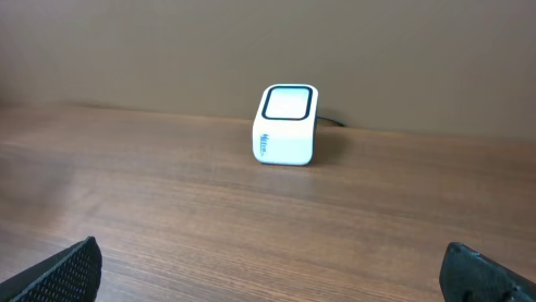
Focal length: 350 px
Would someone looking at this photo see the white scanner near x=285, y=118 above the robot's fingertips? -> yes
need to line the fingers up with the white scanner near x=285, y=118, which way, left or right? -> right
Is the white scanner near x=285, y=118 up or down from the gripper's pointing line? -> down
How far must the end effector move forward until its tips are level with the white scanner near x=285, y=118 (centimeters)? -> 41.3 centimeters
